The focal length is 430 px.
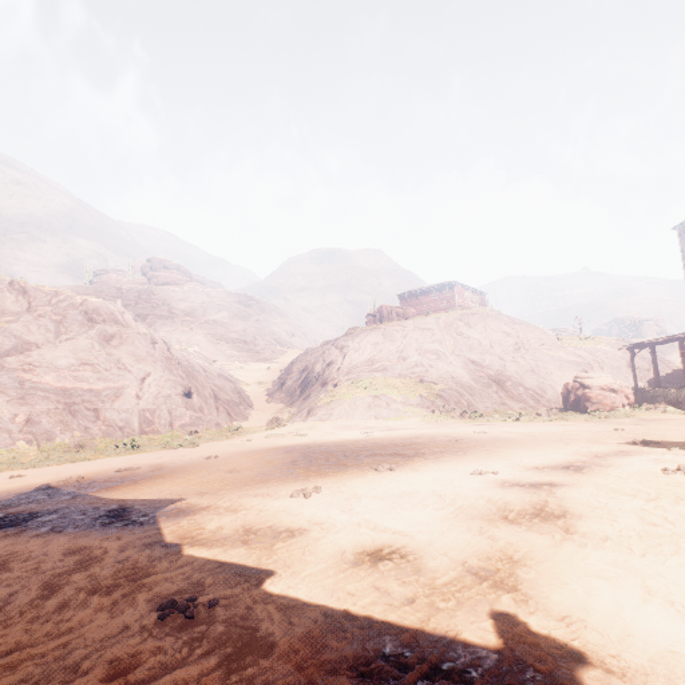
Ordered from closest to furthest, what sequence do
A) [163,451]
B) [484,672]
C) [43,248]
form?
1. [484,672]
2. [163,451]
3. [43,248]

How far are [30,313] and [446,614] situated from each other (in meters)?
30.9

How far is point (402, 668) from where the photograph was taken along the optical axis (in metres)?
2.83

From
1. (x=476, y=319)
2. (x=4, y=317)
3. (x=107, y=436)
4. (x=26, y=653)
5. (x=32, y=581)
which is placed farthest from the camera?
(x=476, y=319)

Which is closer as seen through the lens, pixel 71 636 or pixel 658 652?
pixel 658 652

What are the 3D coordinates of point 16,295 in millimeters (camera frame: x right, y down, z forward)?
(-21046, -3045, 28206)

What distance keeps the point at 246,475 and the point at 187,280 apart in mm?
63798

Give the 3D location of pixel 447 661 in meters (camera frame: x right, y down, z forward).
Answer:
(0.71, 2.15, 2.86)

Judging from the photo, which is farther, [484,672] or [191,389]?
[191,389]

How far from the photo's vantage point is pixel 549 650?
9.41 feet

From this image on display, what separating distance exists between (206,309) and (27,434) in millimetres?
44288

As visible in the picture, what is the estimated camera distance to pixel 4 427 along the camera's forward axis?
787 inches

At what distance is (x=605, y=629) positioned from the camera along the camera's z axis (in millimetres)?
3064

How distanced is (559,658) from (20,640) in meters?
4.16

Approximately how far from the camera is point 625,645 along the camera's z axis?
285 cm

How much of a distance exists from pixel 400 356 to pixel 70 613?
29065 millimetres

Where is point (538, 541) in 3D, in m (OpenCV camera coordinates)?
(2.25, 2.28, 4.84)

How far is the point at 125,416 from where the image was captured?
2364 cm

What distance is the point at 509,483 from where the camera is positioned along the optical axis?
23.5 ft

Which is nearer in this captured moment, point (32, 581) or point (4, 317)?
point (32, 581)

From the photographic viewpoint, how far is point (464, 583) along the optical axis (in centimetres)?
397

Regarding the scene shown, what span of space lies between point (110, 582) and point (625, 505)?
20.2 ft

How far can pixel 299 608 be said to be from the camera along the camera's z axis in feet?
12.4
